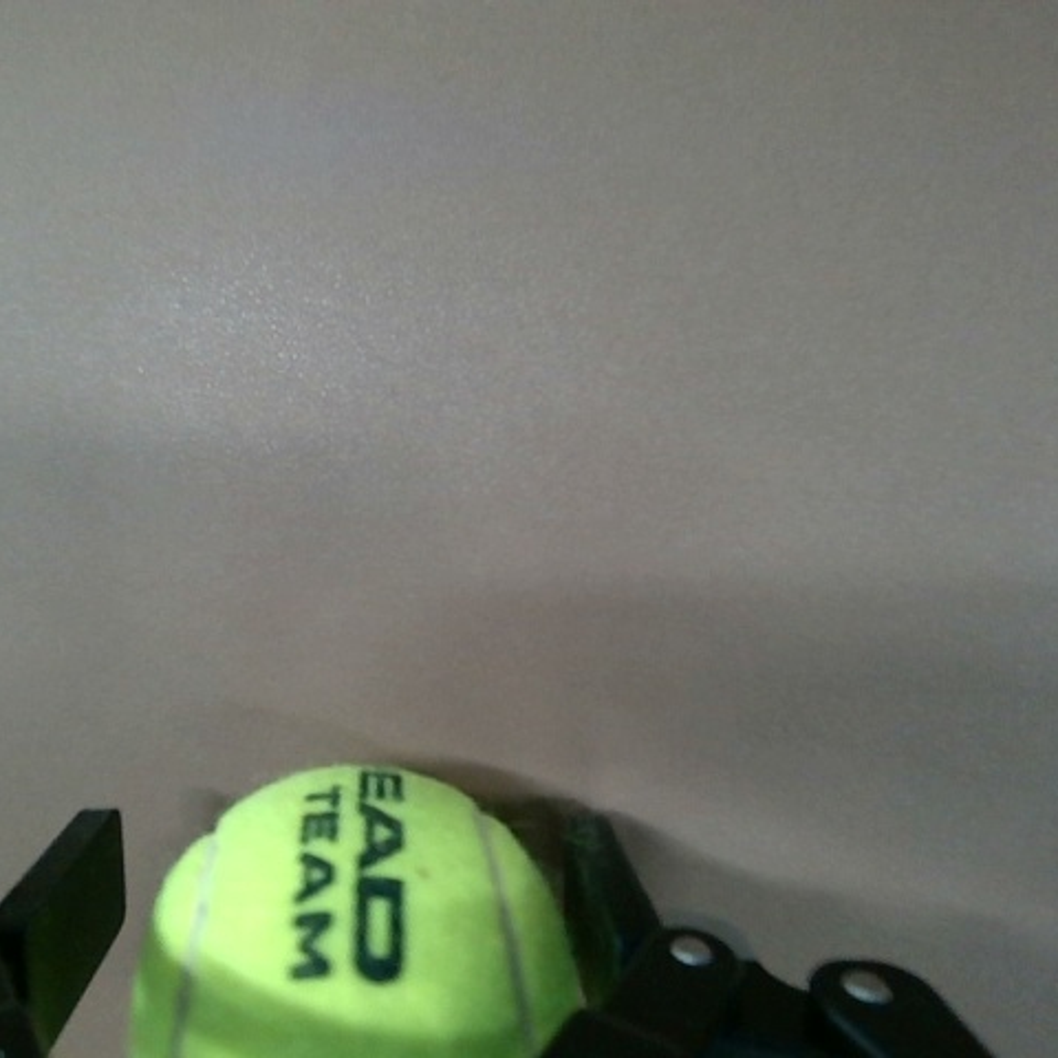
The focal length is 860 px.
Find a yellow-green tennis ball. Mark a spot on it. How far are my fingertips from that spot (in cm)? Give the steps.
Where the fingertips would meet: at (350, 843), depth ≈ 16.4 cm
Yellow-green tennis ball: at (353, 915), depth ≈ 11.0 cm
Forward = object depth − fingertip depth = 11.0 − 16.4 = -5.4 cm
Right of the fingertips ≈ 0.4 cm
Down from the fingertips ≈ -1.0 cm
Total distance = √(forward² + right² + down²) = √((-5.4)² + 0.4² + (-1.0)²) = 5.5 cm
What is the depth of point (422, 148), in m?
0.151
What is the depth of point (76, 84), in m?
0.168
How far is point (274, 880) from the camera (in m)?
0.115
